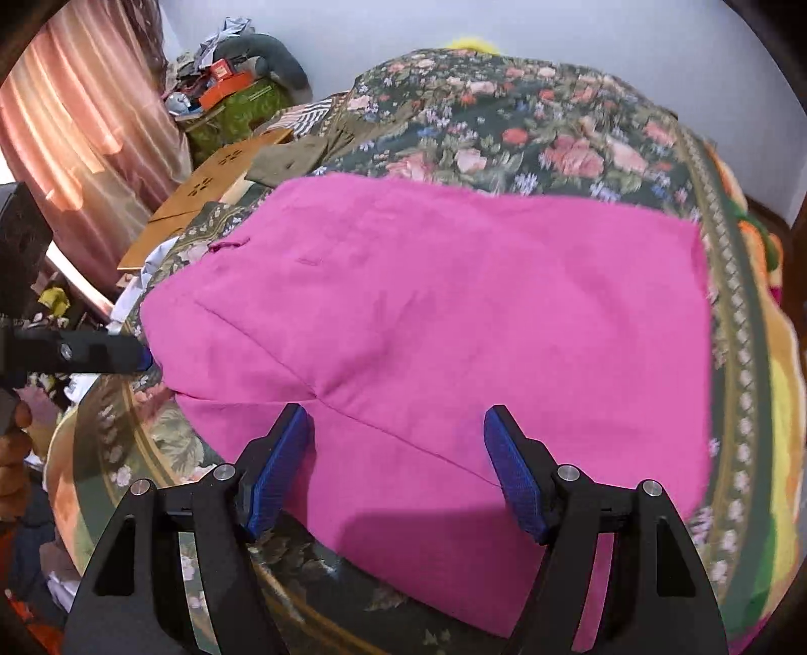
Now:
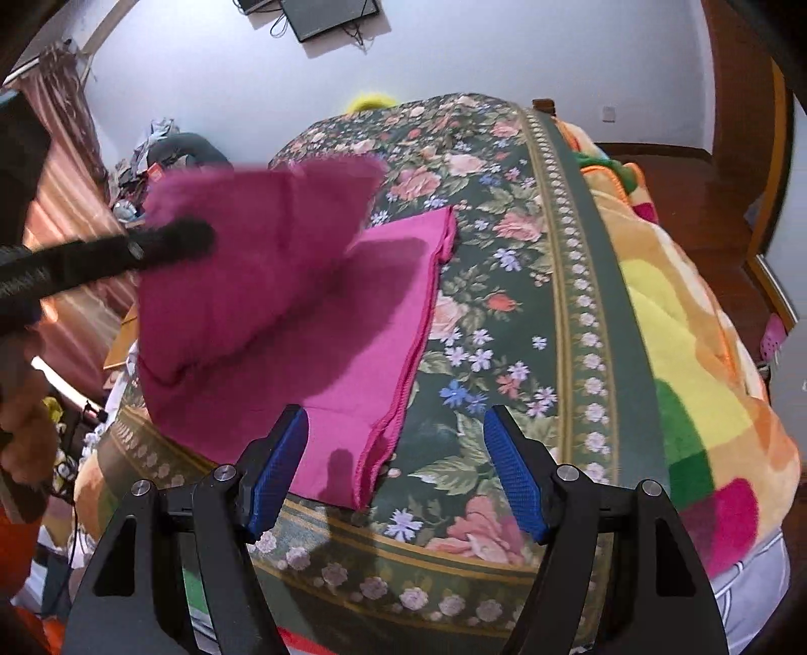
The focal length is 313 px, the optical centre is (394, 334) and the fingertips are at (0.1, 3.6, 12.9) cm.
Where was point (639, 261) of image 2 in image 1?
[777, 362]
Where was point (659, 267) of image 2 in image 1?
[786, 375]
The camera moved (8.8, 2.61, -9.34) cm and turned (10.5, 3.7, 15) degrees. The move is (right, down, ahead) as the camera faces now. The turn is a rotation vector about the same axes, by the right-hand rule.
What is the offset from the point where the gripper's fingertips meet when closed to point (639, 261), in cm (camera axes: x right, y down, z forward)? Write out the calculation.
Match in image 1: (777, 362)
Lens distortion: too large to triangulate
Depth by eye ≈ 21.3 cm
Right of the camera ≈ 22.2 cm
Down from the camera ≈ -6.6 cm
From the fingertips = (right, down, depth) − fingertips = (22.2, -6.6, 21.3) − (0.1, 3.6, 12.9) = (22.1, -10.2, 8.4) cm
Would closing now pinch that exact spot? no
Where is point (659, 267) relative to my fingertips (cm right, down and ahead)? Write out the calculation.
Match in image 1: (786, 375)
Lens distortion: too large to triangulate
Depth by eye ≈ 20.2 cm
Right of the camera ≈ 24.0 cm
Down from the camera ≈ -6.0 cm
From the fingertips = (right, down, depth) − fingertips = (24.0, -6.0, 20.2) − (0.1, 3.6, 12.9) = (23.9, -9.6, 7.3) cm
Would closing now pinch that exact spot? no
